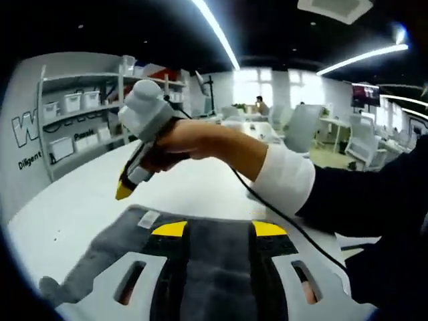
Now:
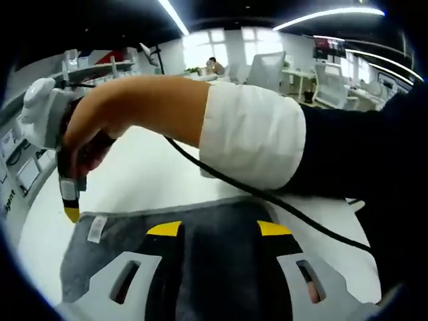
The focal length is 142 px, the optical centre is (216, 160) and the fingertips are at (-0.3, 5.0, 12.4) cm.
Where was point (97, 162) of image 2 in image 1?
[168, 167]
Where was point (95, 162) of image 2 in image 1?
[167, 166]
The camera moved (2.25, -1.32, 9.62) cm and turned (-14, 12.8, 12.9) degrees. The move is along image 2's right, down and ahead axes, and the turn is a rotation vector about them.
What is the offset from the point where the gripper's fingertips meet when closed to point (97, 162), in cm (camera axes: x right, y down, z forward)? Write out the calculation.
In image 1: (168, 167)
Lens distortion: too large to triangulate
Depth by eye ≈ 14.2 cm
Right of the camera ≈ -16.1 cm
Down from the camera ≈ 0.3 cm
Offset = (right, down, depth) − fingertips = (-16.1, 0.3, 14.2) − (-0.3, 5.0, 12.4) = (-15.8, -4.7, 1.8) cm
Between the fingers? no
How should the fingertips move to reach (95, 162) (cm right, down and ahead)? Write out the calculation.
In image 1: (167, 166)
Lens distortion: too large to triangulate
Depth by eye ≈ 13.9 cm
Right of the camera ≈ -16.3 cm
Down from the camera ≈ 0.3 cm
Offset = (right, down, depth) − fingertips = (-16.3, 0.3, 13.9) − (-0.3, 5.0, 12.4) = (-16.0, -4.7, 1.5) cm
Between the fingers? no
